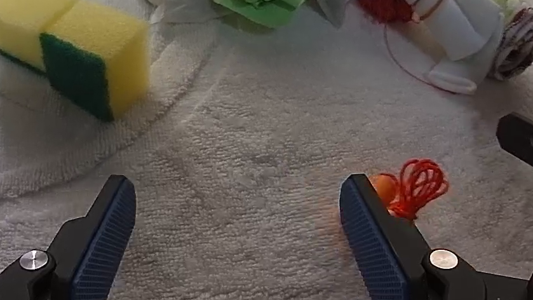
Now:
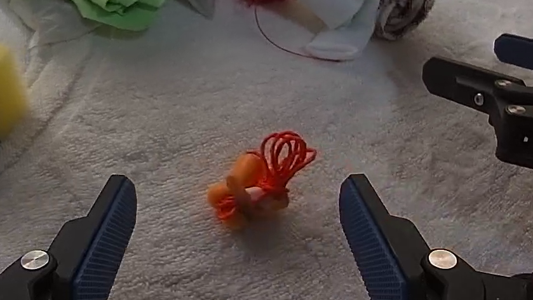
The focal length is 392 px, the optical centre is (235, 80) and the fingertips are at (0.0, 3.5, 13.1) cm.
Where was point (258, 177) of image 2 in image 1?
[390, 200]
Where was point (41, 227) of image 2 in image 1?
[156, 221]
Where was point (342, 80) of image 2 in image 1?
[457, 113]
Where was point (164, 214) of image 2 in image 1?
[289, 224]
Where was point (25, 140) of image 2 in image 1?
[142, 123]
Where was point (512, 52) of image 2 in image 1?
out of view
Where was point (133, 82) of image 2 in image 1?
[264, 80]
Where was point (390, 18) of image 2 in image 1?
[505, 59]
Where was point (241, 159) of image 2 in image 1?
[374, 179]
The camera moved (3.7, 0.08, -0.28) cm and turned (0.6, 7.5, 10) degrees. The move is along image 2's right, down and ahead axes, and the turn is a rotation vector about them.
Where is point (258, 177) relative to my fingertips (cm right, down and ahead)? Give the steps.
Same point in image 1: (390, 200)
Lens distortion: too large to triangulate
Depth ≈ 13.6 cm
Right of the camera = (x - centre x) · depth / focal length = (258 - 235) · 13.6 / 392 = 0.8 cm
Down from the camera = (y - centre y) · depth / focal length = (177 - 80) · 13.6 / 392 = 3.4 cm
Offset = (right, down, depth) - fingertips = (0.8, 3.4, 13.6) - (0.0, 3.5, 13.1) = (0.8, -0.1, 0.5) cm
Between the fingers? maybe
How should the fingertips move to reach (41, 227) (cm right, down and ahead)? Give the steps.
Same point in image 1: (156, 221)
Lens distortion: too large to triangulate
Depth ≈ 12.4 cm
Right of the camera ≈ -7.1 cm
Down from the camera ≈ 5.4 cm
Offset = (right, down, depth) - fingertips = (-7.1, 5.4, 12.4) - (0.0, 3.5, 13.1) = (-7.1, 1.9, -0.7) cm
Between the fingers? no
